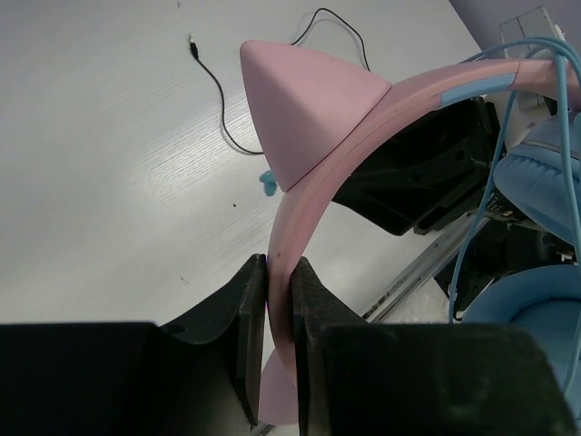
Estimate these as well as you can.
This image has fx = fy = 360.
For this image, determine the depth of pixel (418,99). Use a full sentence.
Measured from the camera, pixel (418,99) is 10.7 cm away.

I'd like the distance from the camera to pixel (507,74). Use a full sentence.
Pixel (507,74) appears at a camera distance of 10.9 cm.

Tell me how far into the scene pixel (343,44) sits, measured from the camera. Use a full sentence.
From the viewpoint of this photo, pixel (343,44) is 57.1 cm away.

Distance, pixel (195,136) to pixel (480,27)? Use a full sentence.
Measured in 3D, the distance from pixel (195,136) to pixel (480,27) is 56.8 cm.

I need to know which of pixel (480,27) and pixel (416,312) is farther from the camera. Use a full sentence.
When pixel (480,27) and pixel (416,312) are compared by camera distance, the farther is pixel (480,27).

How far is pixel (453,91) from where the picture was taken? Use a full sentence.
Looking through the camera, pixel (453,91) is about 10.8 cm away.

